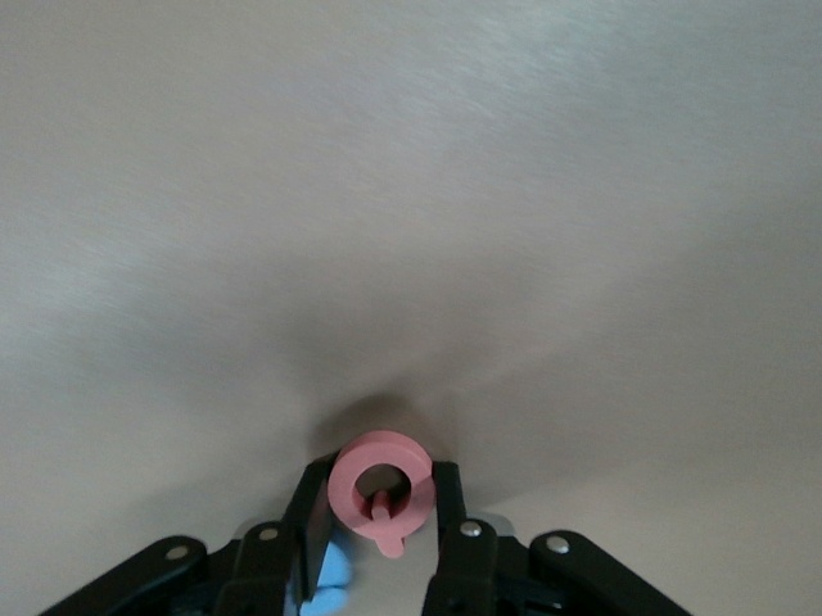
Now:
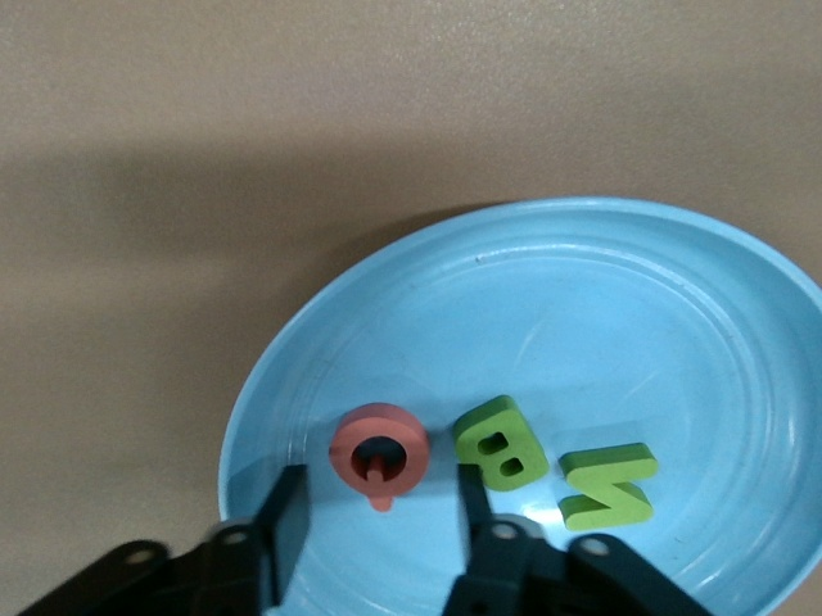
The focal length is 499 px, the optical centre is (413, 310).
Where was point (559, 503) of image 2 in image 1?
out of view
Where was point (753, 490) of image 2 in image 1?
out of view
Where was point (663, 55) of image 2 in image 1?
out of view
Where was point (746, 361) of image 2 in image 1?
out of view
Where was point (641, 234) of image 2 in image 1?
out of view
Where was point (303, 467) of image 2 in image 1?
on the gripper
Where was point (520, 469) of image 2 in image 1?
out of view
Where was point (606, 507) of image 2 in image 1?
out of view
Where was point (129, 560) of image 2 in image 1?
on the gripper
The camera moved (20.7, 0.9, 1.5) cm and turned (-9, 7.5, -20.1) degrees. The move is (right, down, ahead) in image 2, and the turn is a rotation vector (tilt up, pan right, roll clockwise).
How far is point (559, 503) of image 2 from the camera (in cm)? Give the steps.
Same point in image 1: out of view, so can't triangulate
Estimated depth: about 18.0 cm
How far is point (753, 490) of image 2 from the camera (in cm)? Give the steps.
Same point in image 1: out of view, so can't triangulate
Estimated depth: about 17.3 cm
